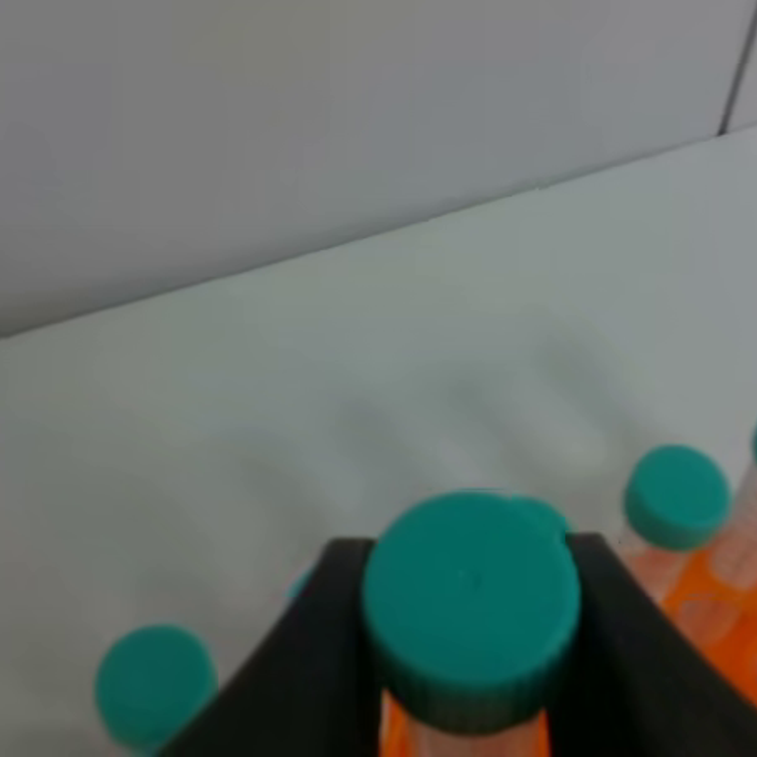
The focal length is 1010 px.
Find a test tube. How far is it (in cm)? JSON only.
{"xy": [471, 599], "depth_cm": 9.2}
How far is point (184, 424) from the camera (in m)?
0.376
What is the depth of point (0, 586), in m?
0.337
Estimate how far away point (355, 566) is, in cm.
10.1
